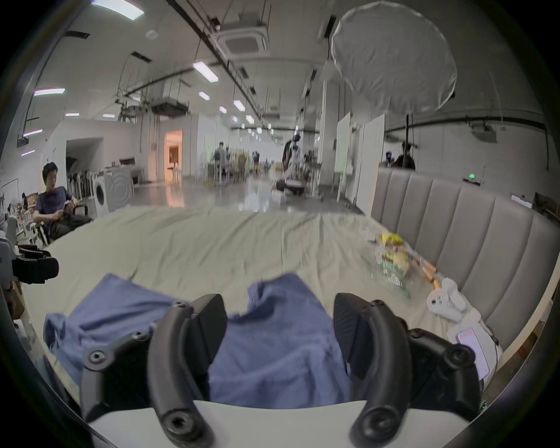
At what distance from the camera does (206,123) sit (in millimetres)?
5963

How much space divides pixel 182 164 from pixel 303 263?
24.929ft

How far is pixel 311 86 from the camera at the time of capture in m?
5.136

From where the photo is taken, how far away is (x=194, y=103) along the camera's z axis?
5.390 meters

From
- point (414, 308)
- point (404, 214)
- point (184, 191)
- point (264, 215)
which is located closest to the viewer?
point (414, 308)

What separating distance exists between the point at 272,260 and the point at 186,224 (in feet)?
1.643

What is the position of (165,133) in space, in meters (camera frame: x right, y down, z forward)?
(-5.107, -4.051, 5.503)

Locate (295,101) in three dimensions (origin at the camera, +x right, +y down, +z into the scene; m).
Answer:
(0.674, -5.642, 6.241)

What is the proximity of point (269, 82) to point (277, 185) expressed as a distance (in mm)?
5147

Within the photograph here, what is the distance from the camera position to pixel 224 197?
3774 mm

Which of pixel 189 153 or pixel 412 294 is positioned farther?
pixel 189 153

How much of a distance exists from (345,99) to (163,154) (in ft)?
25.649

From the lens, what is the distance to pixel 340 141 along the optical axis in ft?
12.514

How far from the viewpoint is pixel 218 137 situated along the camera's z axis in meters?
6.425

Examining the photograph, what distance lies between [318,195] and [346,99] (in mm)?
4179

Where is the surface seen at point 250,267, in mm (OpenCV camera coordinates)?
(-88, 129, 479)

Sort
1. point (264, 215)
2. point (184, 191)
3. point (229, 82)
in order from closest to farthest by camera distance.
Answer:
1. point (264, 215)
2. point (184, 191)
3. point (229, 82)

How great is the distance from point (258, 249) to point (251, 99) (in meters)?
8.009

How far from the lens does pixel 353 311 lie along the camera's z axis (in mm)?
63

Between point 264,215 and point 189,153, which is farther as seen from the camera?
point 189,153

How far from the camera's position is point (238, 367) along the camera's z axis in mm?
203

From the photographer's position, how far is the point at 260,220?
2.825 feet

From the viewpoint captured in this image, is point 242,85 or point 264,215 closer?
point 264,215
